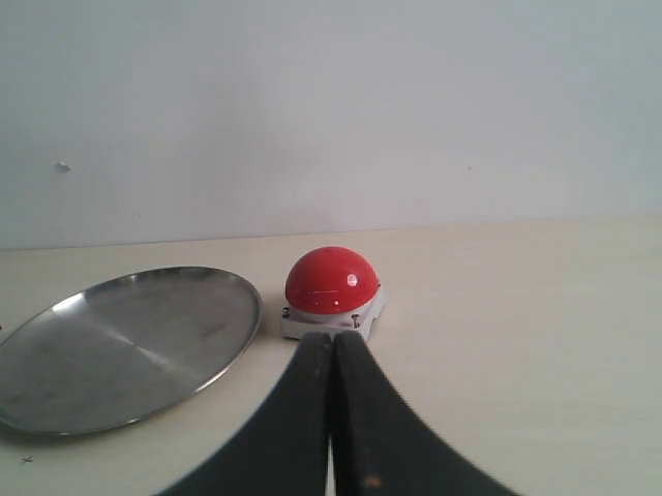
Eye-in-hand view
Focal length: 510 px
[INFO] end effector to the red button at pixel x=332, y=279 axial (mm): 318
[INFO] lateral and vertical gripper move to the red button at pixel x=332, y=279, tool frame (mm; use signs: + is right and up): 6, -135
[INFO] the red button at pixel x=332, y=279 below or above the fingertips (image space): above
